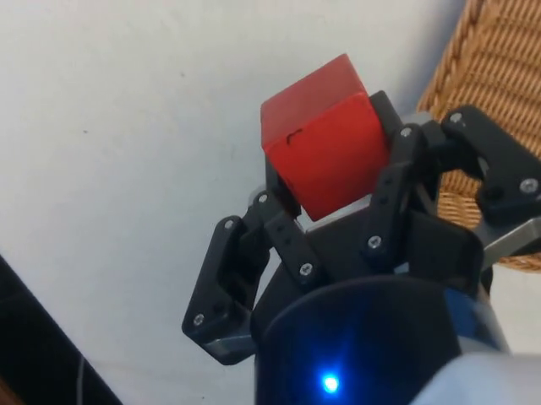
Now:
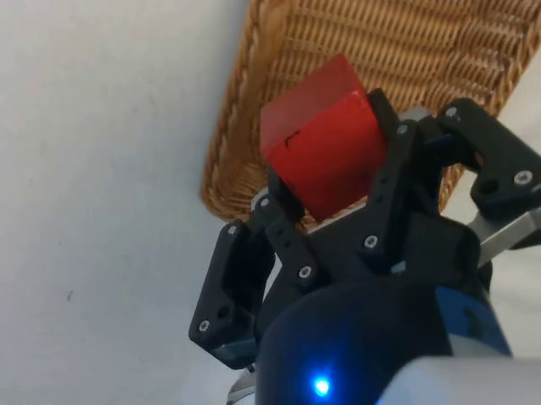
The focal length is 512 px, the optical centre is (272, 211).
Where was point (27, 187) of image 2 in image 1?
[212, 185]
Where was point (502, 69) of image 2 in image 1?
out of view
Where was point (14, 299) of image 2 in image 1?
[176, 283]
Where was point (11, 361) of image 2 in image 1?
[157, 340]
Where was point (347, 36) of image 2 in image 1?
[527, 73]
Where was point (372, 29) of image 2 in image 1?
out of view
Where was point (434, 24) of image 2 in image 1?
out of view
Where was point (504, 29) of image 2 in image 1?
out of view
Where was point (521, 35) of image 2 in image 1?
out of view
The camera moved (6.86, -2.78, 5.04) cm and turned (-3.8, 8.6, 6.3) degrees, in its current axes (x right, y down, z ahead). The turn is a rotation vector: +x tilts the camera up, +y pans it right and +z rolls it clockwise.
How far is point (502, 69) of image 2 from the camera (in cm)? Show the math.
Match in image 1: out of view, so can't triangulate
Estimated depth ≈ 34.7 cm
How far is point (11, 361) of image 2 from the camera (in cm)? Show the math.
Match in image 1: (157, 340)
Lens distortion: small
With the camera's turn undone = (157, 340) rotated by (3.8, -8.6, -6.3) degrees = (89, 326)
Shift in x = 89 − 11 = 78 px
Pixels from centre = 89 − 272 = -183 px
Depth = (focal length × move right − pixels from centre × move ahead) / shift = (512 × 6.86 − (-183) × 5.04) / 78 = (3512.32 − (-922.32)) / 78 = 4434.64 / 78 = 56.9 cm
